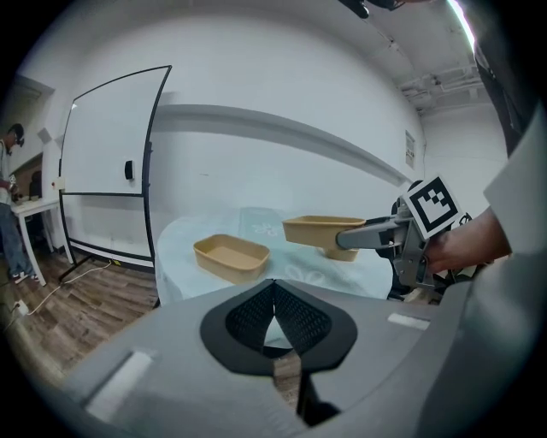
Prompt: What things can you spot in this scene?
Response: Whiteboard, round table, tan containers, grippers, a person, a black-and-white marker

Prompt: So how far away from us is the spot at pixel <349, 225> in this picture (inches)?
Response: About 8.0 inches.

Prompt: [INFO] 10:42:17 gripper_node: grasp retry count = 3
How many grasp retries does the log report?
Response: The log reports 3 grasp retries.

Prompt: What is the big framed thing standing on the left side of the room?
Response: A whiteboard on a stand

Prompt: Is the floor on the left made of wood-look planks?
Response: Yes, the floor there has a wood-plank look.

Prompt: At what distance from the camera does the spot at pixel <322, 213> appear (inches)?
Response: About 50.4 inches.

